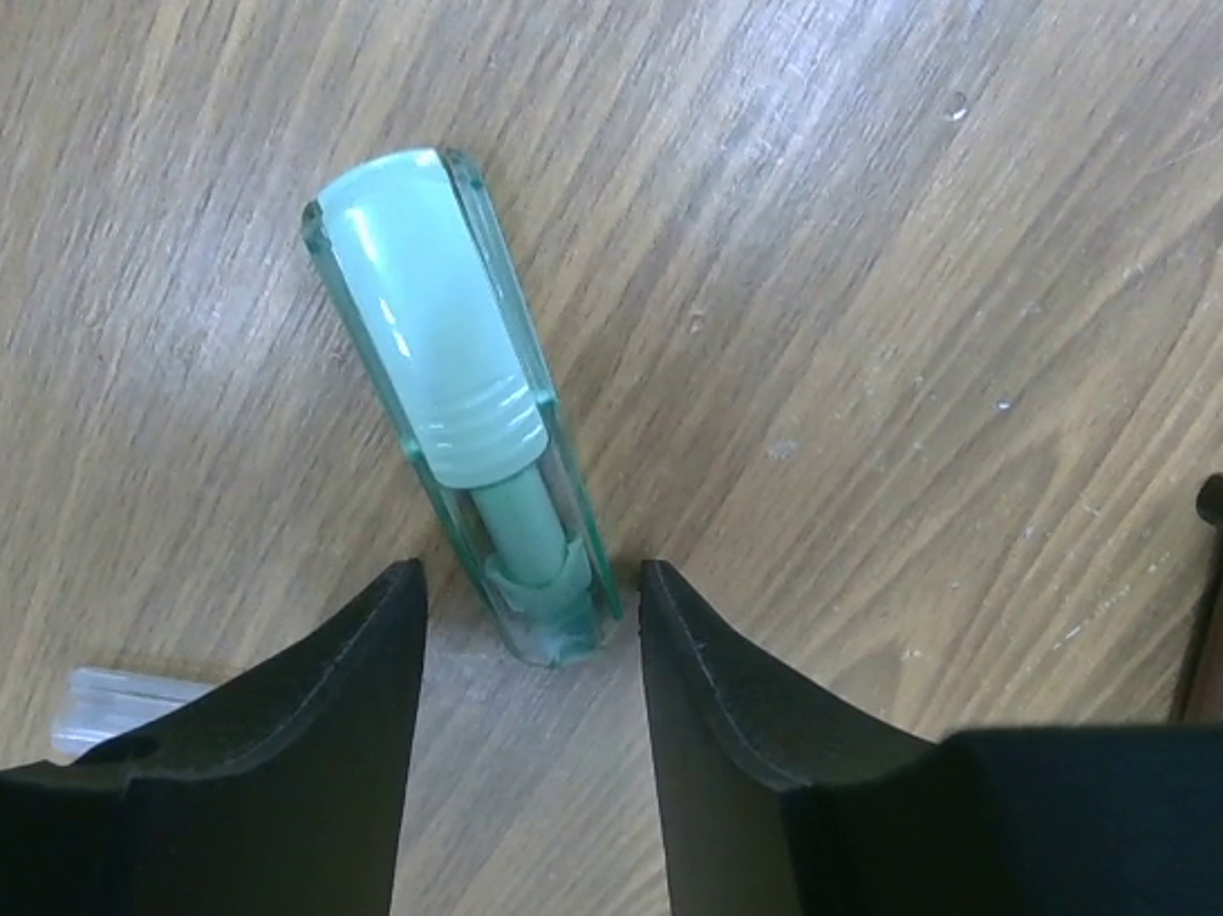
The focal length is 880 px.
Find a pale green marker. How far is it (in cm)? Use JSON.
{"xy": [404, 231], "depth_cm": 12.2}
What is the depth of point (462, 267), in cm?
12.4
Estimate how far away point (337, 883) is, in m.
0.091
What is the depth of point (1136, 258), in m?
0.140
